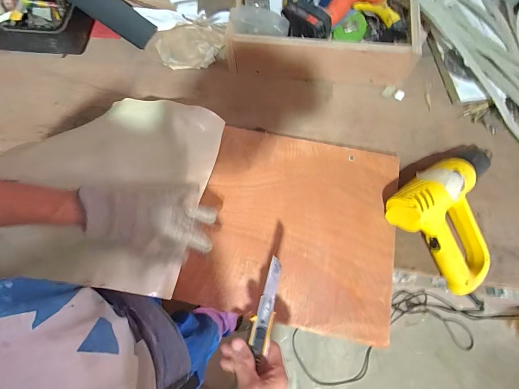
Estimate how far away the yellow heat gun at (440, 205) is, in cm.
47.8
